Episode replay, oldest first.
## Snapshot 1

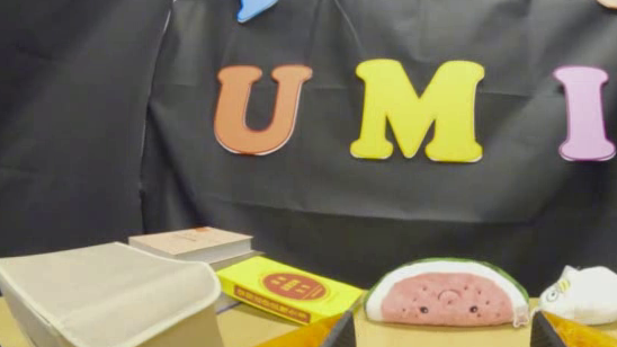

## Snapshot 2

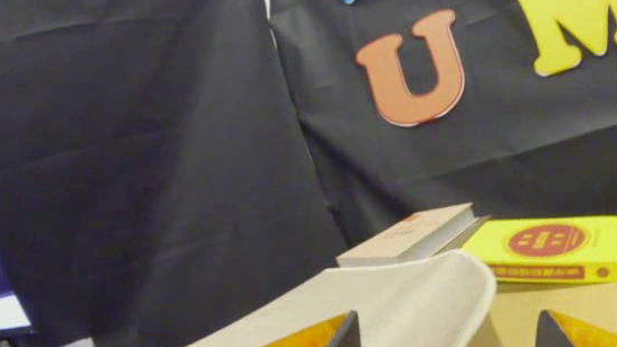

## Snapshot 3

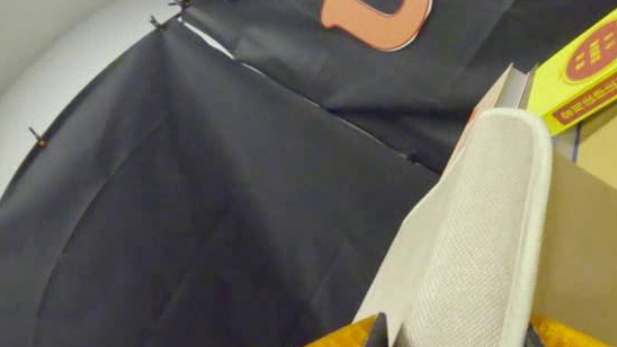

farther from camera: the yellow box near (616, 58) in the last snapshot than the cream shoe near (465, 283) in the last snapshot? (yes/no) yes
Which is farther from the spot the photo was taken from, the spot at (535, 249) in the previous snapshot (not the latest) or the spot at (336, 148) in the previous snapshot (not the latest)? the spot at (336, 148) in the previous snapshot (not the latest)
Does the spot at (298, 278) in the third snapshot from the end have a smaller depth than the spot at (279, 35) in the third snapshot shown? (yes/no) yes
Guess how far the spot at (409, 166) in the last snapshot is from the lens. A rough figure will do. ~44 inches
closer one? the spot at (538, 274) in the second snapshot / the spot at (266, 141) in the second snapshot the spot at (538, 274) in the second snapshot
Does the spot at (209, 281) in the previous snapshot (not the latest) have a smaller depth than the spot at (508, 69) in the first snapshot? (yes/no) no
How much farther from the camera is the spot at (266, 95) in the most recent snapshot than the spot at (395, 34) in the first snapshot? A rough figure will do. 11 inches
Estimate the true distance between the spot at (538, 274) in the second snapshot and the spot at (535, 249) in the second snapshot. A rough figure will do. ~2 inches
